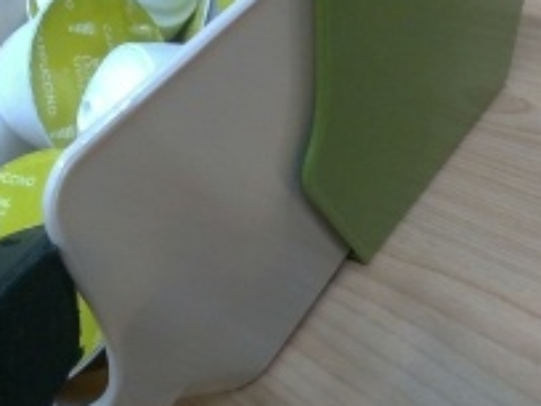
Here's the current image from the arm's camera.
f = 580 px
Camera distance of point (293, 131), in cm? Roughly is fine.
about 13 cm
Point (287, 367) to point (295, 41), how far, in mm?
about 105 mm
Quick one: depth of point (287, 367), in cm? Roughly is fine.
about 18 cm
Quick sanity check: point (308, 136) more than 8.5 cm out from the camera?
yep
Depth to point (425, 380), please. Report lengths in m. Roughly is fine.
about 0.17 m
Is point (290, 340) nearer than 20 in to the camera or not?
yep
